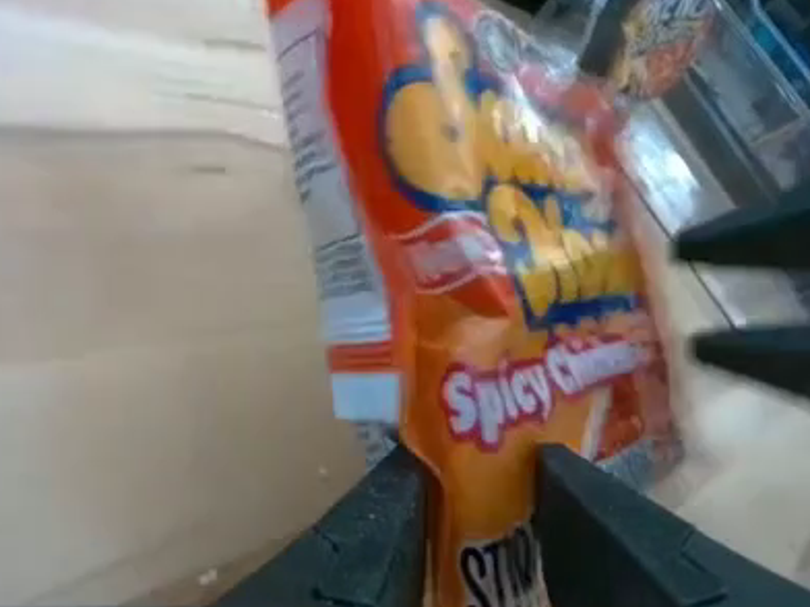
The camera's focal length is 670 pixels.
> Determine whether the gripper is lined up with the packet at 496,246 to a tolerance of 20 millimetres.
No
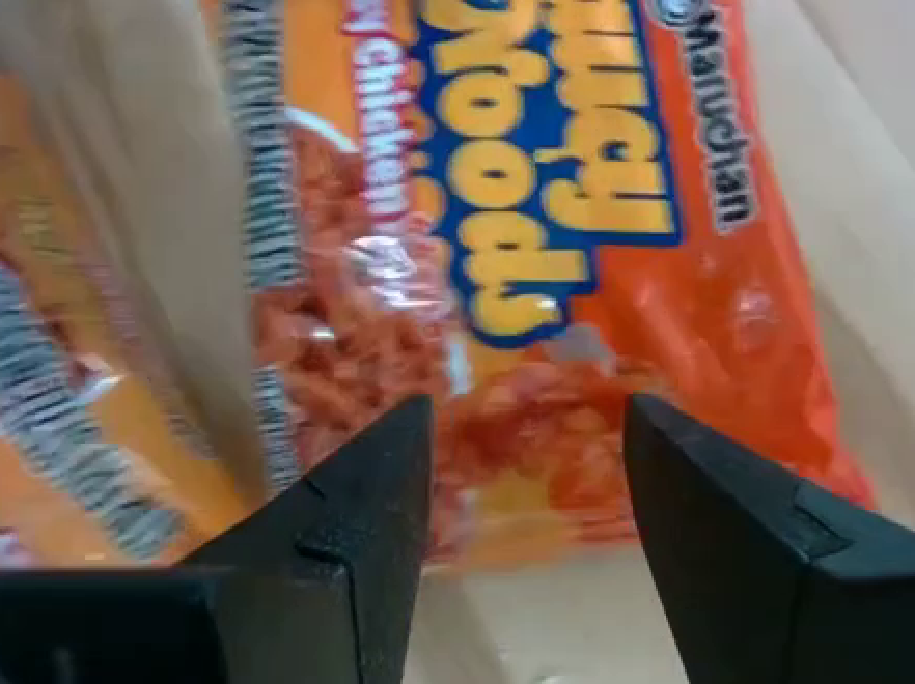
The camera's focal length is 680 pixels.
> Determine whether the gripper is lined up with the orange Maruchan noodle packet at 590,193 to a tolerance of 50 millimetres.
Yes
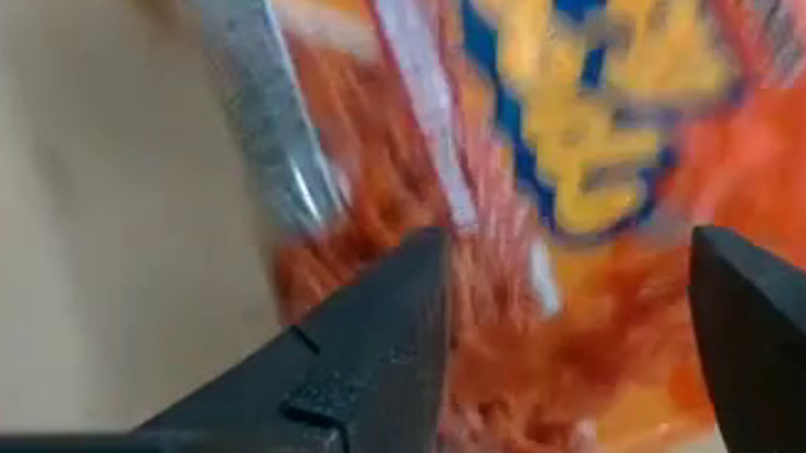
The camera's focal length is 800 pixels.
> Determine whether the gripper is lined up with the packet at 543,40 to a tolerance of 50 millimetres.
Yes
